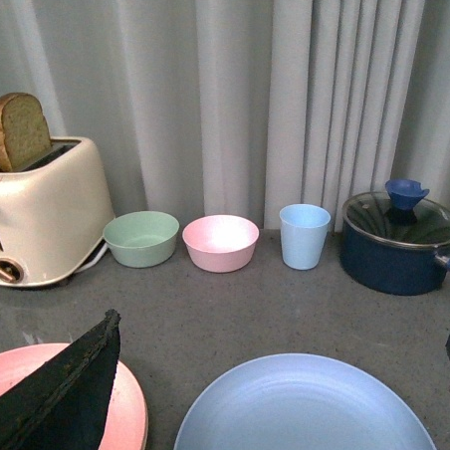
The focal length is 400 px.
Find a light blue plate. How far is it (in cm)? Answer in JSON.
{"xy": [284, 414], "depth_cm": 38.5}
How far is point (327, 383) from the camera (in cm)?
41.1
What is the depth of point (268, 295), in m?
0.558
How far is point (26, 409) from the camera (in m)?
0.066
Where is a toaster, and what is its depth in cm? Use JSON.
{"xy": [34, 220], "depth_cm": 50.5}
